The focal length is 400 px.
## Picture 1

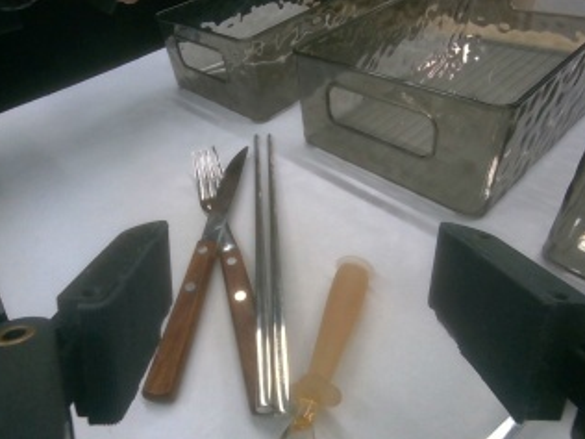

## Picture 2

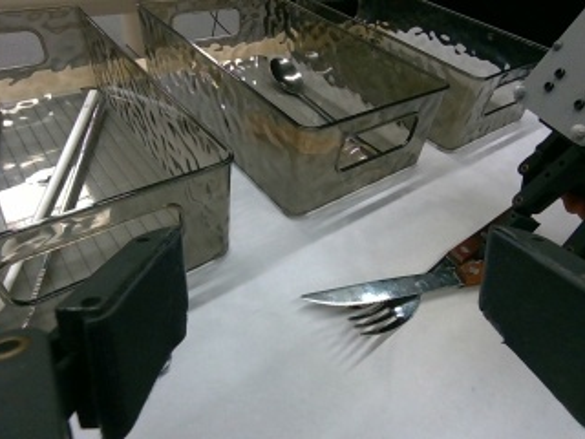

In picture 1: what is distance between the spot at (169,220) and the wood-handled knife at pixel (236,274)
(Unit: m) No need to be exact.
Straight-line distance, the spot at (169,220) to the wood-handled knife at pixel (236,274): 0.08 meters.
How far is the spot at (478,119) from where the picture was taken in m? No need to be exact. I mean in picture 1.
The distance from the camera to the spot at (478,119) is 0.21 meters.
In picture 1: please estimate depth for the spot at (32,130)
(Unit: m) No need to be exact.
The spot at (32,130) has a depth from the camera of 0.41 meters.
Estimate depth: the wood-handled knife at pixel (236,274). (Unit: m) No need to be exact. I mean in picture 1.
From where the picture was taken, the wood-handled knife at pixel (236,274) is about 0.23 meters away.
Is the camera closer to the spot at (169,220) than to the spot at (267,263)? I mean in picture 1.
No.
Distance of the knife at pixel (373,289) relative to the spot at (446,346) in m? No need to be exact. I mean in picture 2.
The estimated distance from the knife at pixel (373,289) to the spot at (446,346) is 0.05 meters.
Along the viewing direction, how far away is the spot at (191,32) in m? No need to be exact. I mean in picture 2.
By my estimate, the spot at (191,32) is 0.43 meters from the camera.
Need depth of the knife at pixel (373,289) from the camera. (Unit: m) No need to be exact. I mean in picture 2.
The range from the camera to the knife at pixel (373,289) is 0.25 meters.
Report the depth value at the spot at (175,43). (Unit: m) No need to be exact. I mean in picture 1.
The spot at (175,43) sits 0.40 meters from the camera.
